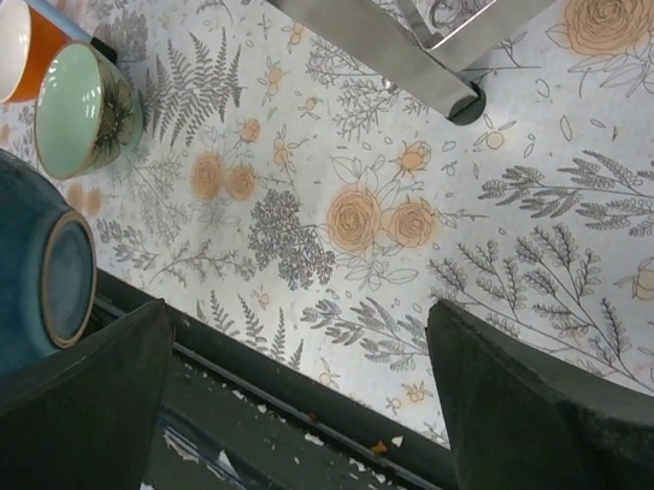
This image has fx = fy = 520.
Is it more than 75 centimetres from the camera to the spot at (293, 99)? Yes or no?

No.

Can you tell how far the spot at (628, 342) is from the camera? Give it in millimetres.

240 millimetres.

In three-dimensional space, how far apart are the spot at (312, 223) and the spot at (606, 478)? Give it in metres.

0.294 metres.

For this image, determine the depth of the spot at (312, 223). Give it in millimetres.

350 millimetres.

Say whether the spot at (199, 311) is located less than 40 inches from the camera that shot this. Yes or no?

Yes.

